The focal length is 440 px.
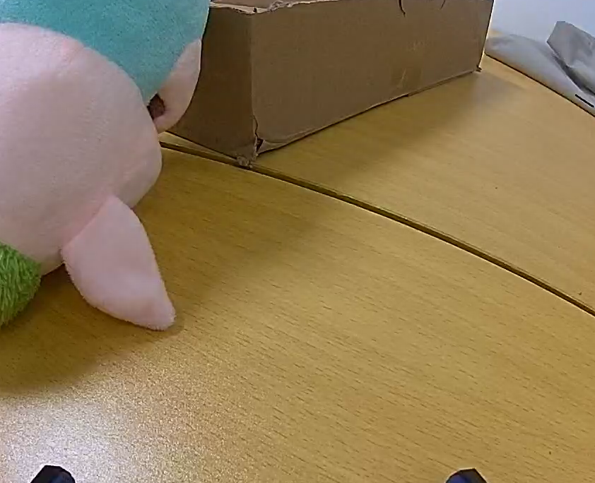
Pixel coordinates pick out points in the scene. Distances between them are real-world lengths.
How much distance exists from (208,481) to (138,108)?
12.4cm

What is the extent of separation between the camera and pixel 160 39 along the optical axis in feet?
0.460

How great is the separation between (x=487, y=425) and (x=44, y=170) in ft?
0.530

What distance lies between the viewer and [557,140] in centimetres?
31.9

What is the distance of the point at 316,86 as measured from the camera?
231 mm

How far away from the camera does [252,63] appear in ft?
0.613

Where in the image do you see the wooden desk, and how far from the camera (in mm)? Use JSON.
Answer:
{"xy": [326, 349], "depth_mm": 140}

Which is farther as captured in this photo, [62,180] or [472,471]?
[62,180]

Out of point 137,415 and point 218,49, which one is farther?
point 218,49

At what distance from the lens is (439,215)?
20.7 cm

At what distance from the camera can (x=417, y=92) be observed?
1.119 feet

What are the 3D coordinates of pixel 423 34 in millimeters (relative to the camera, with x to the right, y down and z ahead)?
(95, -159, 292)

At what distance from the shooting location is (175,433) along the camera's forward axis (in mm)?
113

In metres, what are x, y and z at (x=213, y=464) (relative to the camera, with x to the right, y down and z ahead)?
(-0.023, 0.061, 0.106)

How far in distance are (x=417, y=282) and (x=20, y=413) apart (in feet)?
0.503

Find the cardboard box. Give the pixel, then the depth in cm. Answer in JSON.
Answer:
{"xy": [347, 46], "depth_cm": 23.2}

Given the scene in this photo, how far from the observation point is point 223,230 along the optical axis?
184 millimetres

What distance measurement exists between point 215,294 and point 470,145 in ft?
0.690

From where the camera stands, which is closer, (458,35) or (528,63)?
(458,35)
